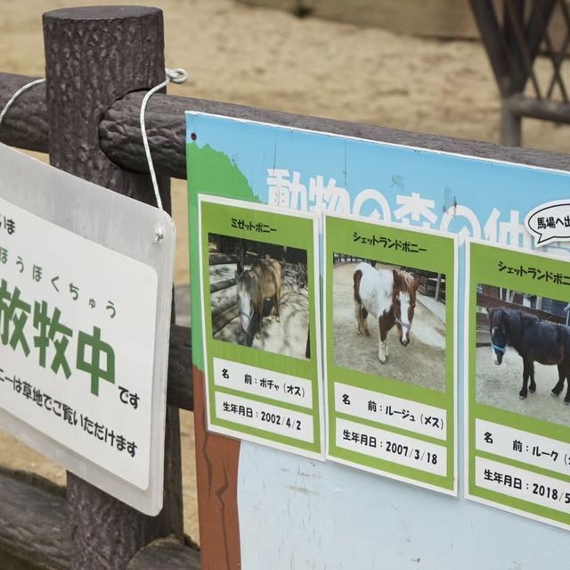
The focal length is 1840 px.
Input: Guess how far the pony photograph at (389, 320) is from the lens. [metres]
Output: 2.10
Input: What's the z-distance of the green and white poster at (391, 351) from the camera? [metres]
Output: 2.11
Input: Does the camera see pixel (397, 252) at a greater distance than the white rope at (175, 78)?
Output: No
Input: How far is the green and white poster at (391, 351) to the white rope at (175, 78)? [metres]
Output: 0.52
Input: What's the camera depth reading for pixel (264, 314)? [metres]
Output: 2.22
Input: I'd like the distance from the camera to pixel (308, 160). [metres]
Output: 2.12
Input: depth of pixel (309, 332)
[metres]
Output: 2.17
